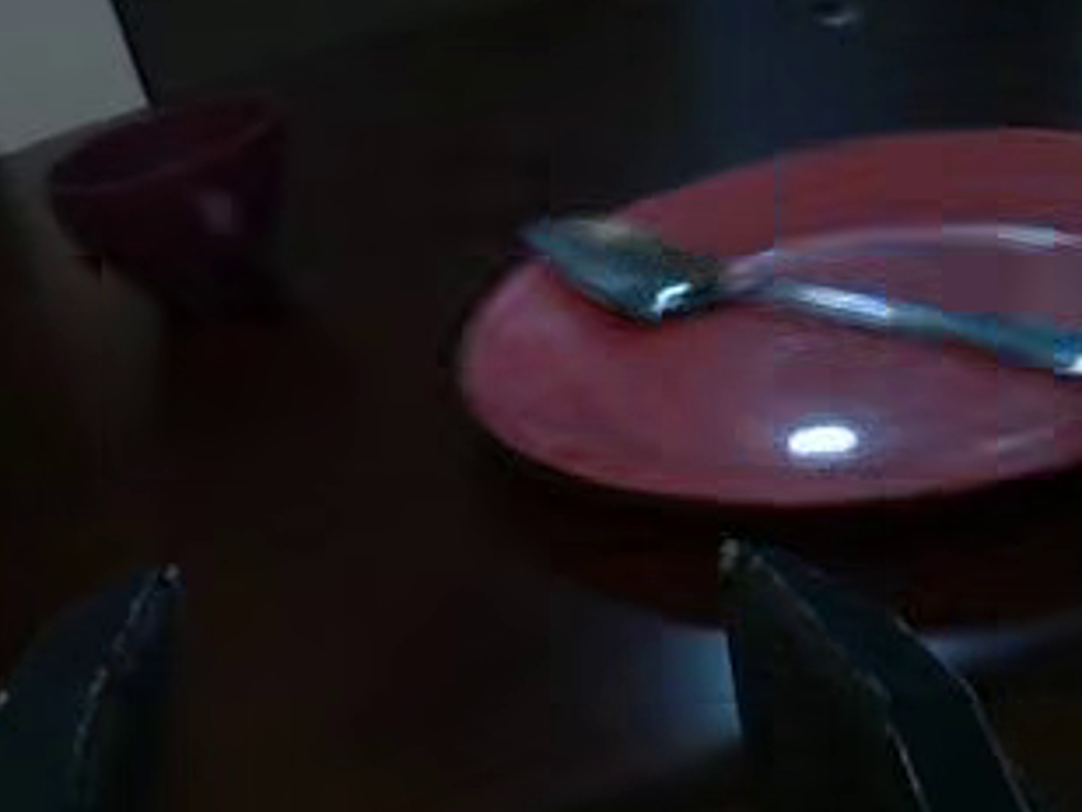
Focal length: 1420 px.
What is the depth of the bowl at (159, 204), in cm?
57.1
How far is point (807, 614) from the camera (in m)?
0.094
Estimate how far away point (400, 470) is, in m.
0.418
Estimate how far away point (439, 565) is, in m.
0.370
